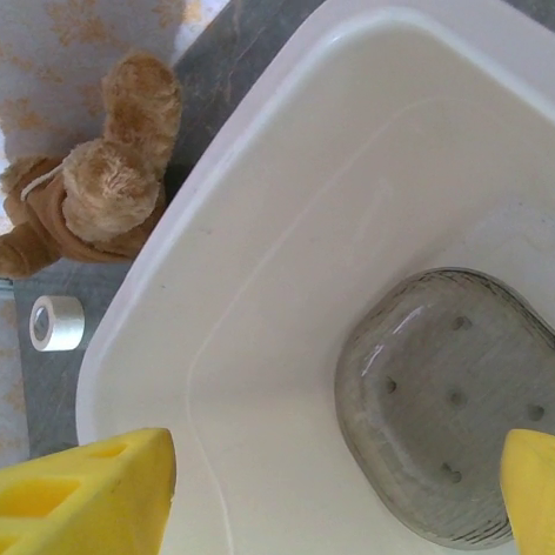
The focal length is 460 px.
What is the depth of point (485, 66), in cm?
11.1
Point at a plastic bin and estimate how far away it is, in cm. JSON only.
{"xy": [309, 175], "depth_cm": 18.5}
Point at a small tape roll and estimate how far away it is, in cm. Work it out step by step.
Location: (57, 320)
Opposite edges: (56, 295), (56, 350)
Size in the image = 350 − 295 = 55 px
Actual size ≈ 6.7 cm
Distance from the camera = focal length × actual size / size in the image = 460 × 6.7 / 55 = 56.0 cm
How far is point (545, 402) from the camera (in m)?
0.247
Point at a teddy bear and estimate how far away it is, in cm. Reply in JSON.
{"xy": [98, 188], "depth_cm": 33.8}
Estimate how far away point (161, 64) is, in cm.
38.7
